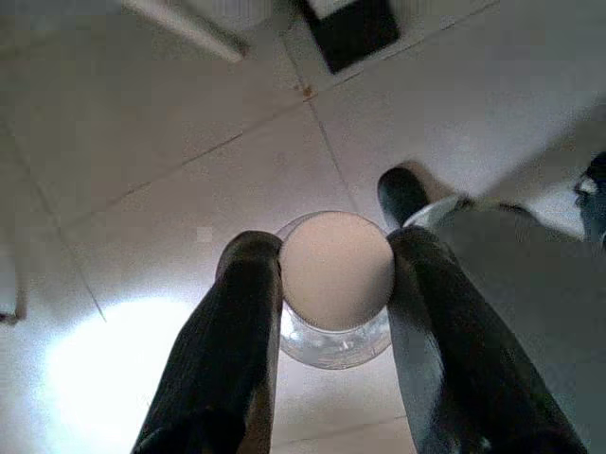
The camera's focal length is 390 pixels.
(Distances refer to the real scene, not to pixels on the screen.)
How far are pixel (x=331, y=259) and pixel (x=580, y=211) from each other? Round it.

61 cm.

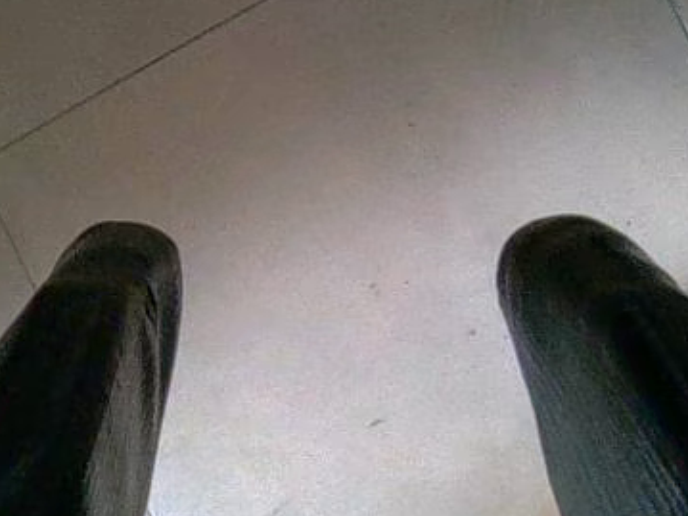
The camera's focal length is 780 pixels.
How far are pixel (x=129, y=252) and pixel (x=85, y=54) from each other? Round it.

59 cm.

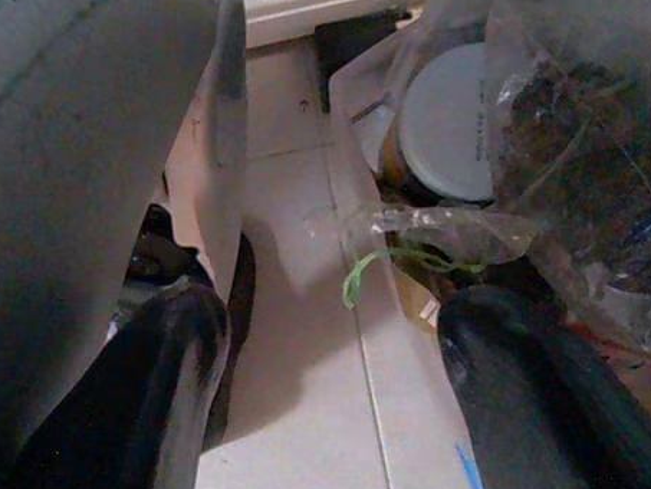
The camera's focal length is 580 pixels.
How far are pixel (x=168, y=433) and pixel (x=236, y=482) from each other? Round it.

51 cm.

